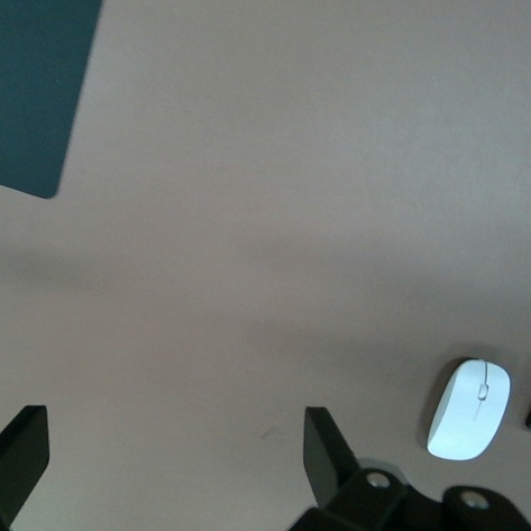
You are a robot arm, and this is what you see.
What's the grasp width for the mouse?
About 0.060 m across.

Sanity check: how long is the mouse really?
Estimated 0.108 m.

